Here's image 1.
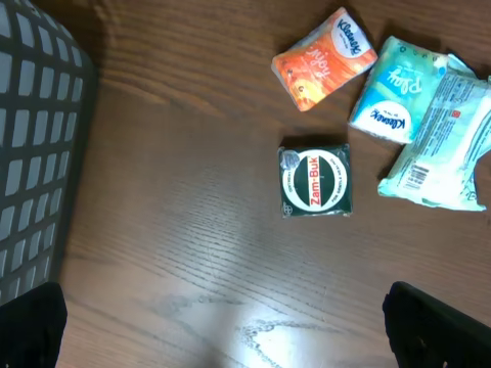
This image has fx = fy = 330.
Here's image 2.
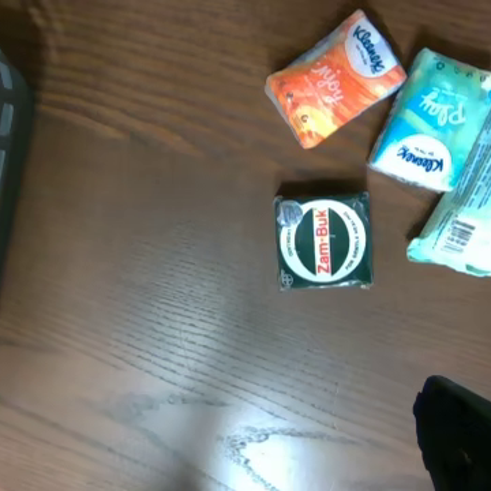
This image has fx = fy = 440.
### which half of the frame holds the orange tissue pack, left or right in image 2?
right

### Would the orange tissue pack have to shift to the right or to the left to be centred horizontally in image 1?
left

